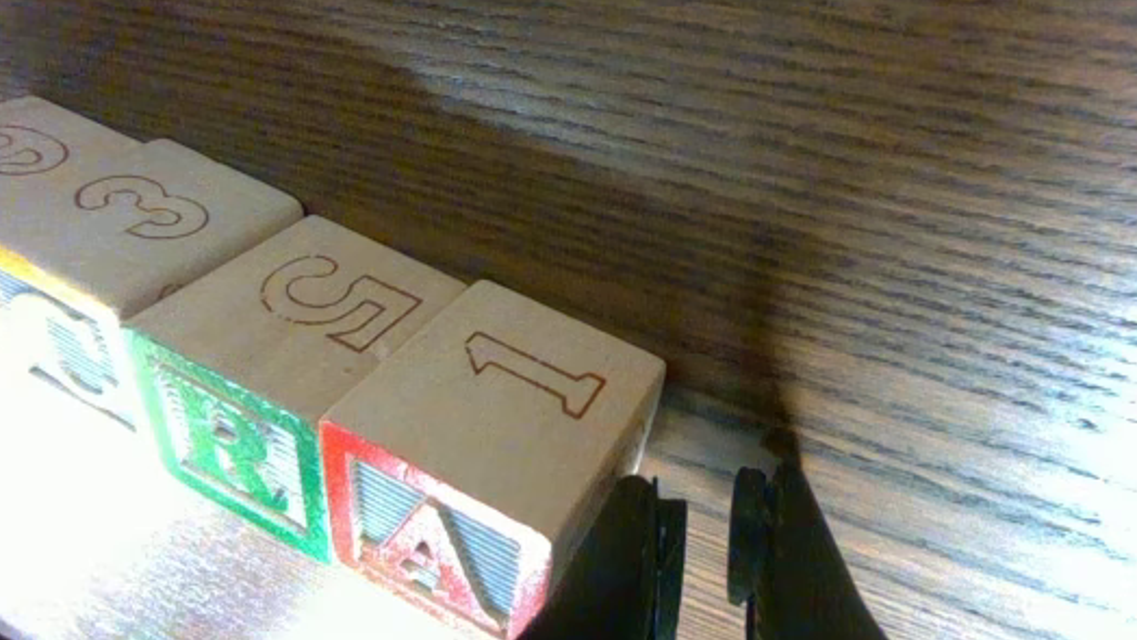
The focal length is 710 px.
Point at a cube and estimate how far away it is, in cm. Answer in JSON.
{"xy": [272, 335], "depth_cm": 8.6}
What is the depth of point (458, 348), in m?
0.087
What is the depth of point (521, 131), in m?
0.085
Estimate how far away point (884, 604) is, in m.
0.101
